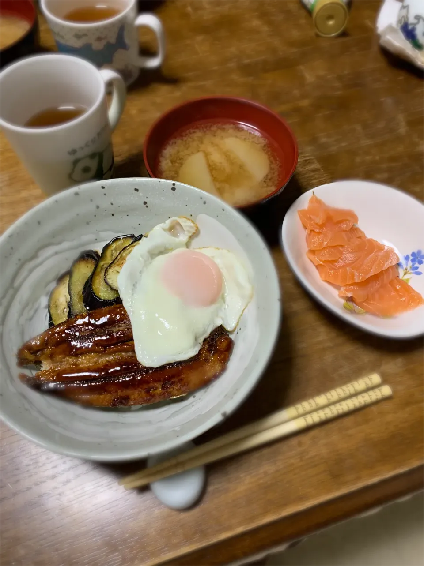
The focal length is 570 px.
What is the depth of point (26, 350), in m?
0.395
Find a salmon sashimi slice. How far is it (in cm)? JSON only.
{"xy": [358, 262], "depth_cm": 46.9}
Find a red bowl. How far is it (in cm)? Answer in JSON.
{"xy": [224, 115], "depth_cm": 53.0}
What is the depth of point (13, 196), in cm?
51.0
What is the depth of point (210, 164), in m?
0.516
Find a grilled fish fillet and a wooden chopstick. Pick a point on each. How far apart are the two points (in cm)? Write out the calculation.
Grilled fish fillet: pixel (114, 363), depth ≈ 39.6 cm
Wooden chopstick: pixel (253, 432), depth ≈ 39.1 cm
Offset across the image ≈ 10.8 cm
Depth offset = 39.6 - 39.1 = 0.5 cm
Distance = sqrt(offset across the image^2 + depth offset^2) = sqrt(10.8^2 + 0.5^2) = 10.8 cm
